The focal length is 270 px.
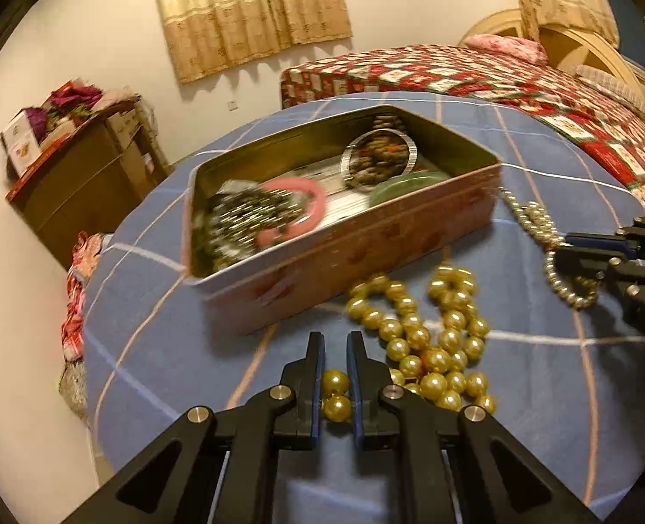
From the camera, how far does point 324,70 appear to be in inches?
33.34

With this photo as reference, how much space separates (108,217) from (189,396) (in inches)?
46.31

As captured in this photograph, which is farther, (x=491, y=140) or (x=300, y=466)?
(x=491, y=140)

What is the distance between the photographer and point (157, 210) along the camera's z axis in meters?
0.259

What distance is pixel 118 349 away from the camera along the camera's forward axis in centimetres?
13.9

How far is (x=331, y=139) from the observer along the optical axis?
242 mm

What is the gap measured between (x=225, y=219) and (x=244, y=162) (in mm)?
74

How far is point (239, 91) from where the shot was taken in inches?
71.20

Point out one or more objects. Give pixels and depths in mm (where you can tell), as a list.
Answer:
- gold bead necklace (436, 361)
- green bangle (400, 186)
- blue checked cloth (548, 384): 85 mm
- pink tin box (374, 249): 135 mm

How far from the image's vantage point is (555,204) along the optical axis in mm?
160

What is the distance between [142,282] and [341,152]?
0.221 m

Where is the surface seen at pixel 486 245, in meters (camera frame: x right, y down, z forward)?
(0.106, -0.011, 0.151)

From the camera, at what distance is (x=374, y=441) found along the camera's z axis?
0.063 m

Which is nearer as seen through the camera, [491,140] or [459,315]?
[459,315]

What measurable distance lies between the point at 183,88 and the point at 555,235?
7.585ft

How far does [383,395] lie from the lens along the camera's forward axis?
75mm

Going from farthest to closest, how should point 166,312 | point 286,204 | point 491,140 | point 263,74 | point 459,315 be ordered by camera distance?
1. point 263,74
2. point 491,140
3. point 286,204
4. point 166,312
5. point 459,315

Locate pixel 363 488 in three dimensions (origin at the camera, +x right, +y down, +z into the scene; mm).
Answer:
(15, 87, 75)
